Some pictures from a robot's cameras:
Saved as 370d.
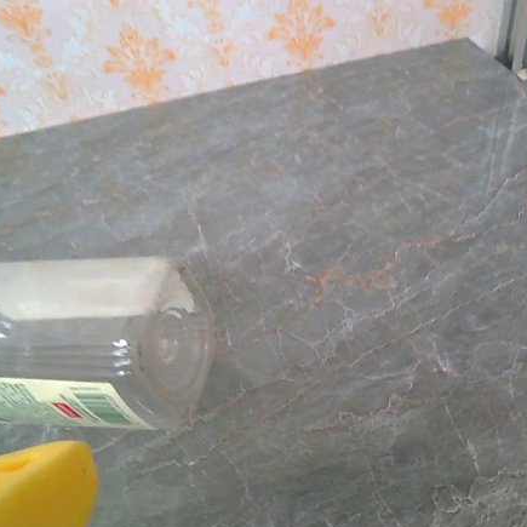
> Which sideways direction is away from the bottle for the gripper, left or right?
right
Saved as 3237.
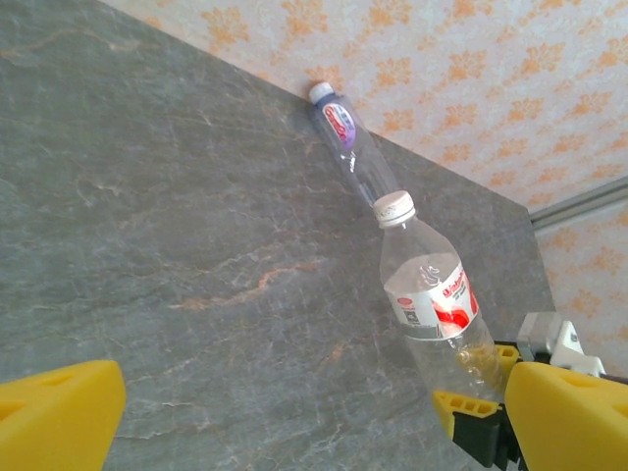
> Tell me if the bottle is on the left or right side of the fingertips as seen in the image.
right
